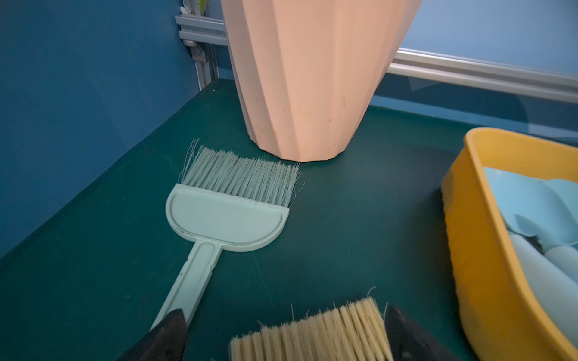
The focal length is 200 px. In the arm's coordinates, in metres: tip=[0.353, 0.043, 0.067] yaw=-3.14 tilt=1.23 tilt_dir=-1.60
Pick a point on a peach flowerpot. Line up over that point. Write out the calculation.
Peach flowerpot: pixel (306, 78)
Going straight down, the gripper lands at: (279, 330)
Gap right in the image ≈ 0.013 m
Gap up in the image ≈ 0.153 m
Image right, in the arm's axes = (cos(yaw), sin(yaw)) = (cos(-3.14), sin(-3.14)) = (-1.000, -0.002)
Image up, in the arm's axes = (-sin(yaw), cos(yaw)) = (0.002, -1.000)
Move = gap right × image right + gap up × image up = 0.013 × (-1.000, -0.002) + 0.153 × (0.002, -1.000) = (-0.013, -0.153) m
Target = tip + move = (0.353, 0.043) + (-0.013, -0.153) = (0.340, -0.110) m
Distance to move = √((-0.013)² + (-0.153)²) = 0.154 m
Lined up before the move (within 0.02 m)? 0.154 ≥ 0.02, so no
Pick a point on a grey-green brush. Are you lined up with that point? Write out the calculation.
Grey-green brush: pixel (228, 218)
Going straight down, the gripper lands at: (279, 330)
Gap right in the image ≈ -0.048 m
Gap up in the image ≈ 0.078 m
Image right, in the arm's axes = (cos(yaw), sin(yaw)) = (cos(-3.14), sin(-3.14)) = (-1.000, -0.002)
Image up, in the arm's axes = (-sin(yaw), cos(yaw)) = (0.002, -1.000)
Move = gap right × image right + gap up × image up = -0.048 × (-1.000, -0.002) + 0.078 × (0.002, -1.000) = (0.048, -0.078) m
Target = tip + move = (0.353, 0.043) + (0.048, -0.078) = (0.401, -0.035) m
Distance to move = √(0.048² + (-0.078)²) = 0.092 m
Lined up (within 0.02 m)? 0.092 ≥ 0.02, so no
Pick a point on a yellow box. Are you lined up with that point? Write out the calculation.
Yellow box: pixel (475, 237)
Going straight down, the gripper lands at: (279, 330)
Gap right in the image ≈ 0.139 m
Gap up in the image ≈ 0.050 m
Image right, in the arm's axes = (cos(yaw), sin(yaw)) = (cos(-3.14), sin(-3.14)) = (-1.000, -0.002)
Image up, in the arm's axes = (-sin(yaw), cos(yaw)) = (0.002, -1.000)
Move = gap right × image right + gap up × image up = 0.139 × (-1.000, -0.002) + 0.050 × (0.002, -1.000) = (-0.139, -0.050) m
Target = tip + move = (0.353, 0.043) + (-0.139, -0.050) = (0.214, -0.007) m
Distance to move = √((-0.139)² + (-0.050)²) = 0.148 m
Lined up (within 0.02 m)? 0.148 ≥ 0.02, so no
